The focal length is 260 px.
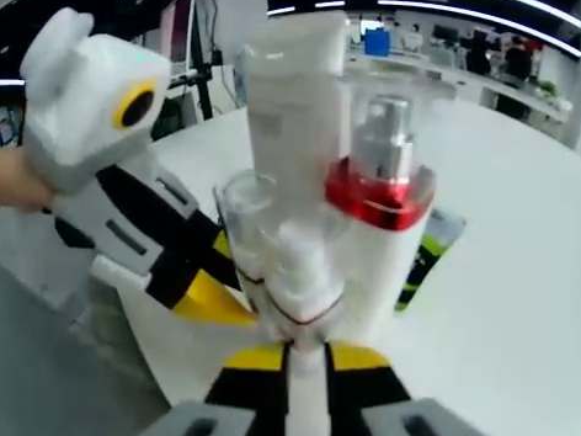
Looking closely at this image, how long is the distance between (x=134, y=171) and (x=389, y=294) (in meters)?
0.158

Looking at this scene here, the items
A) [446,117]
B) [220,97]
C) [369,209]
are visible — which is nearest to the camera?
[369,209]

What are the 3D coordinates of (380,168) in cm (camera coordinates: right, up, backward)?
(2.9, 1.6, -7.9)

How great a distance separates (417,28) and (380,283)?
573.6cm

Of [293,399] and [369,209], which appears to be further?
[293,399]

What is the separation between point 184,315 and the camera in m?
0.120

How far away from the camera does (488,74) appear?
2308 millimetres

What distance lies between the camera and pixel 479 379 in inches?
4.64

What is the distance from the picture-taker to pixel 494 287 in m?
0.175

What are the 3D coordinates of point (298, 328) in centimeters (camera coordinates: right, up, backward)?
(0.3, -4.8, -10.6)

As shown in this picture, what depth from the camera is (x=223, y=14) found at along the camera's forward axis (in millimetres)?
3245

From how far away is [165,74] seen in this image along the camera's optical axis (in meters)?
0.106

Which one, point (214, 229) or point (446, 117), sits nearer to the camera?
point (214, 229)

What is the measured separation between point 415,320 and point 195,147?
46.1cm

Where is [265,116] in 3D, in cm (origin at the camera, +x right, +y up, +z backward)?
(-1.1, 4.4, -10.6)

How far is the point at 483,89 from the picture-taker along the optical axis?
1.483 m

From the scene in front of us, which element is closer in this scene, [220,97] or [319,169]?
[319,169]

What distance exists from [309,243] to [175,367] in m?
0.153

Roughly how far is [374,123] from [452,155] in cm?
40.1

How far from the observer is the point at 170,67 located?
0.358 ft

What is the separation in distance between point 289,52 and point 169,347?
20.4 cm

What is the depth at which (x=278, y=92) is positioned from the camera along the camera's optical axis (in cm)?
9.5

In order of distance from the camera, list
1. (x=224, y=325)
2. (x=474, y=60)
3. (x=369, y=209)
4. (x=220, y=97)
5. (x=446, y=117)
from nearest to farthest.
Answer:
(x=369, y=209) → (x=224, y=325) → (x=446, y=117) → (x=220, y=97) → (x=474, y=60)
